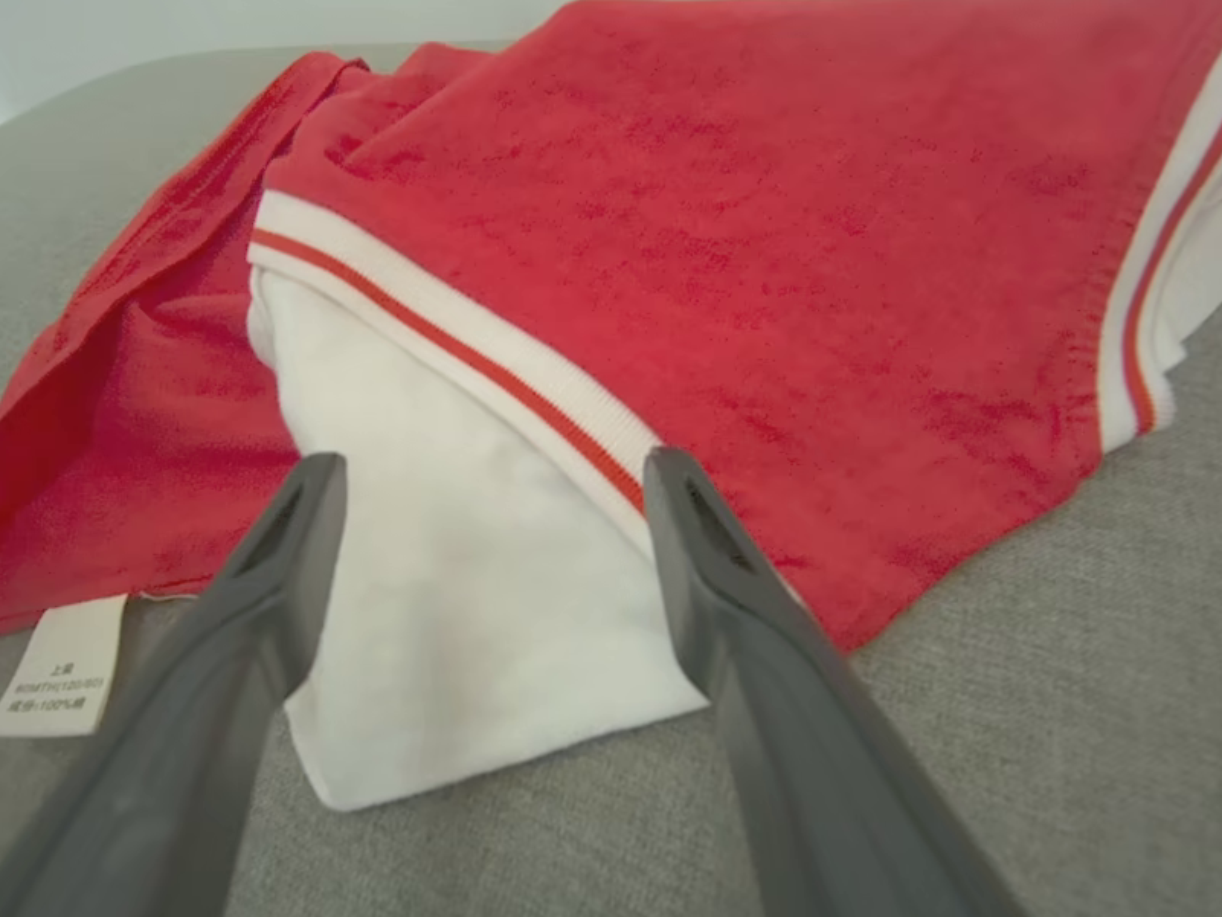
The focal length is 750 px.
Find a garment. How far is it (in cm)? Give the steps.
Position in the image: (827, 240)
Endpoints: (776, 1), (946, 571)
Span in the image = sqrt((946 - 776)^2 + (571 - 1)^2) = 595 px
Actual span: about 12.6 cm
Depth = focal length * actual span / span in the image = 750 * 12.6 / 595 = 15.9 cm
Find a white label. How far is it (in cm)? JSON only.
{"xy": [61, 687], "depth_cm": 16.3}
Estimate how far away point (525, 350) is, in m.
0.16
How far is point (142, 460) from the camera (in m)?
0.20
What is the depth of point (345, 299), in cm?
16.7
